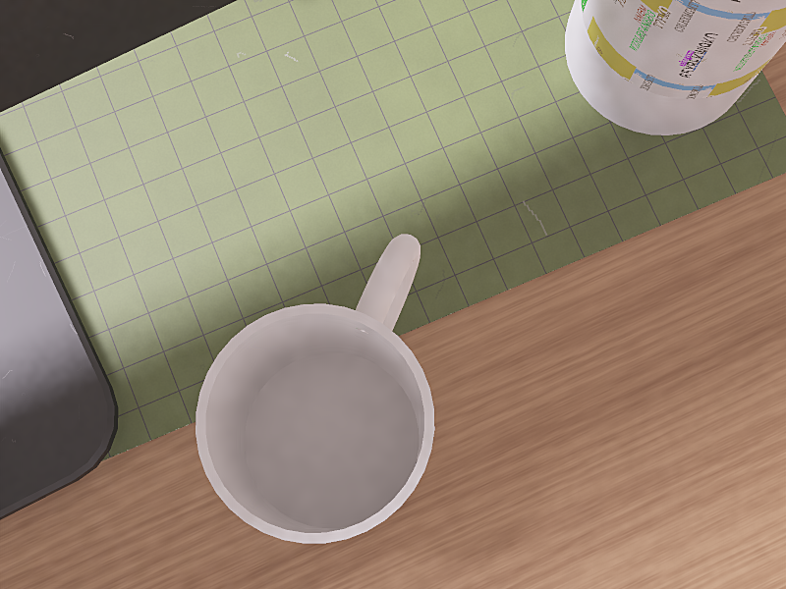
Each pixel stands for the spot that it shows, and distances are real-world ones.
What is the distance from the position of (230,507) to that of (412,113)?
18.7cm

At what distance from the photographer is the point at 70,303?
421mm

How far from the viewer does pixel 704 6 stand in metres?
0.33

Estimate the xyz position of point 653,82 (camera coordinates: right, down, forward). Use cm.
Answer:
(9.3, -7.5, 39.5)

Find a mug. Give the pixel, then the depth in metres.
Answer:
[320,413], 0.417 metres

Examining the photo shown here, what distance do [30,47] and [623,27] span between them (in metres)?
0.20

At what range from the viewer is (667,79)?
0.39 m

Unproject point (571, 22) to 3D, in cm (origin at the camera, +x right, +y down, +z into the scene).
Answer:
(7.0, -10.6, 43.3)

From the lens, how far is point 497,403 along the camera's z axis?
0.42 m

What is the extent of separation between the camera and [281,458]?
1.358ft

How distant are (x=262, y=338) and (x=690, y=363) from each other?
0.17m

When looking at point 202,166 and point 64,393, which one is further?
point 202,166

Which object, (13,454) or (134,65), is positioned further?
(134,65)

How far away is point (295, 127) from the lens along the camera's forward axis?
443 mm

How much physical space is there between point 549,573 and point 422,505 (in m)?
0.05

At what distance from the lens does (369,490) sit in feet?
1.35

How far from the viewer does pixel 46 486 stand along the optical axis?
0.41 m
